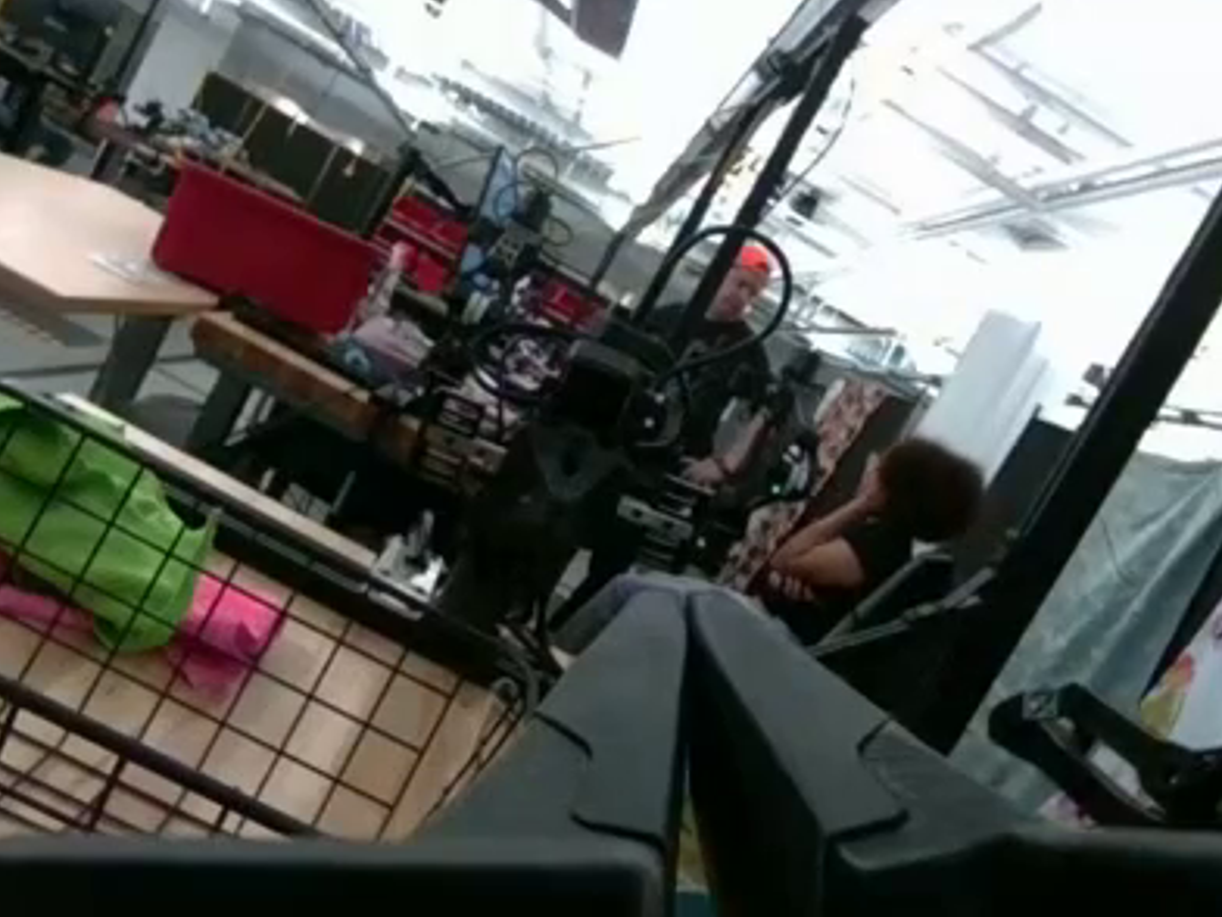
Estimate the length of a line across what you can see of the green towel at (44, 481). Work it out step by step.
True span ~ 7.8 cm
Endpoints: (2, 544), (83, 425)
Apparent span = sqrt((83 - 2)**2 + (544 - 425)**2) = 144 px
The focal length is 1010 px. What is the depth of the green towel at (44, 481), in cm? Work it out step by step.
Depth = focal length * true span / apparent span = 1010 * 7.8 / 144 = 54.7 cm
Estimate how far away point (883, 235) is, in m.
4.473
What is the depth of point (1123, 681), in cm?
257.4
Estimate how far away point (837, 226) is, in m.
4.508
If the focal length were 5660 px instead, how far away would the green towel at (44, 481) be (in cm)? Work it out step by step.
Depth = focal length * true span / apparent span = 5660 * 7.8 / 144 = 306.6 cm
